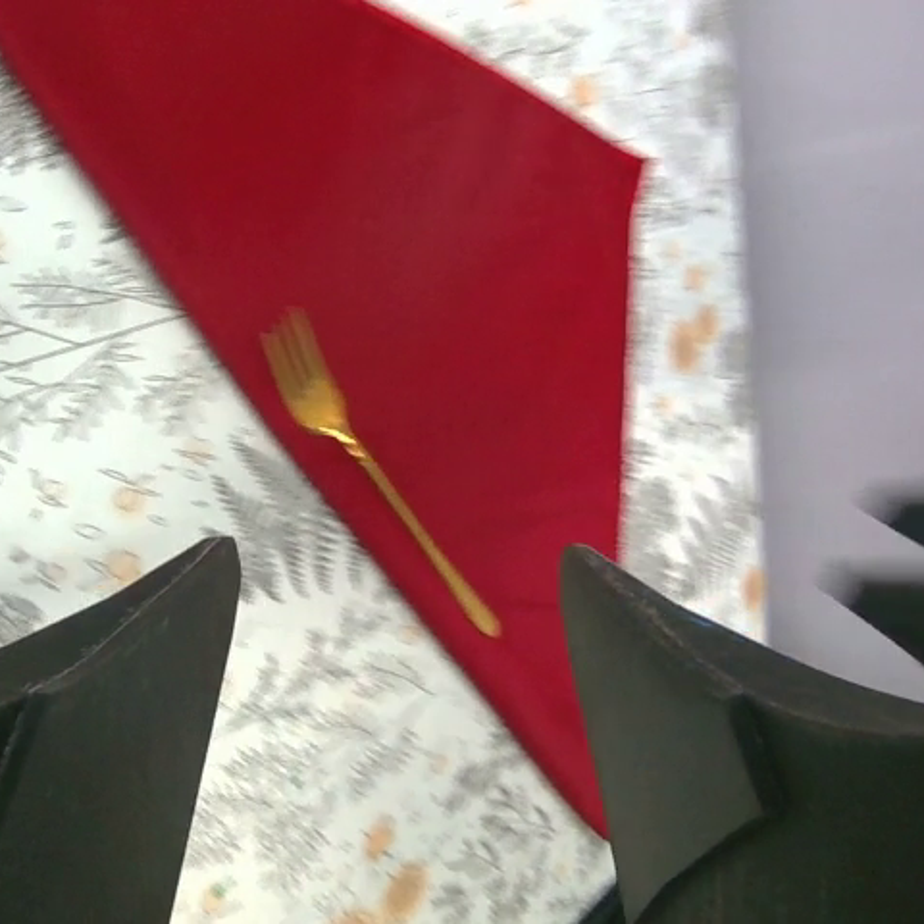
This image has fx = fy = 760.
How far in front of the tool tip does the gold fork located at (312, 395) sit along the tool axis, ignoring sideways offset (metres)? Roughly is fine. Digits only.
0.15
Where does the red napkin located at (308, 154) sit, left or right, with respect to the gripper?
left
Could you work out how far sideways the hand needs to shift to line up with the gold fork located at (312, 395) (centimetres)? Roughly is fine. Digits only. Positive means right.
-4
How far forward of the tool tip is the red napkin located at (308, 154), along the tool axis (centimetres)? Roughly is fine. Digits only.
23
